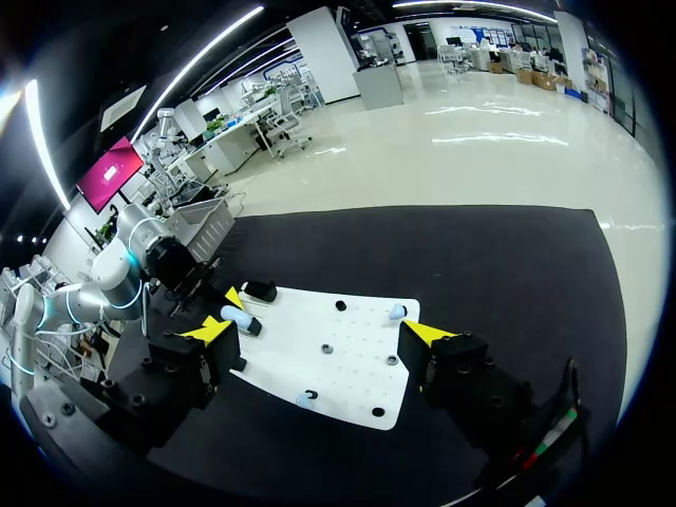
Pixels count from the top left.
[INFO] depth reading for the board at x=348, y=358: 24 centimetres
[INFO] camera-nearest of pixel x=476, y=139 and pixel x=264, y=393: pixel x=264, y=393
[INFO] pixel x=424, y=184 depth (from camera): 153 centimetres
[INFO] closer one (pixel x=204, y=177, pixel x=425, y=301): pixel x=425, y=301
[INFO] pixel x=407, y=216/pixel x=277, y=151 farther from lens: pixel x=277, y=151
